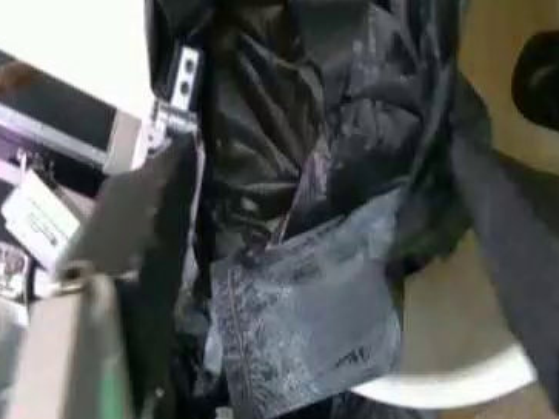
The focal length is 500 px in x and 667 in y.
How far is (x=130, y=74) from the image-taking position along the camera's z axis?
2.204 ft

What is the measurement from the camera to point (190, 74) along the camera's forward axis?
0.20 meters

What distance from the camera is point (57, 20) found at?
0.62 m

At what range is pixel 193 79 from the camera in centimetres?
20.1

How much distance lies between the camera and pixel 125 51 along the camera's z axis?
64.5 cm
